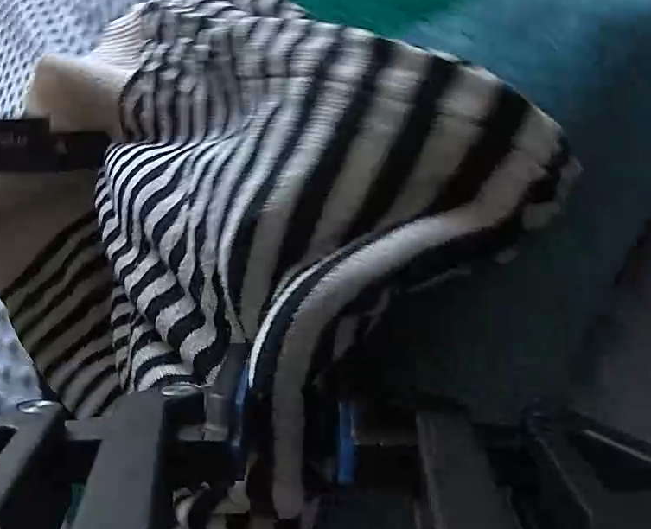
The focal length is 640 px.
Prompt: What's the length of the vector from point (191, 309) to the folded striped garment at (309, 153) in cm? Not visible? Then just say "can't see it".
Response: Roughly 5.1cm.

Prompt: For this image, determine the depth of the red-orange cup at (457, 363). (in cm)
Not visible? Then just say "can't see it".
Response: can't see it

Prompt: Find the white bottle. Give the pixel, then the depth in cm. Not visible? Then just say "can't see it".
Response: can't see it

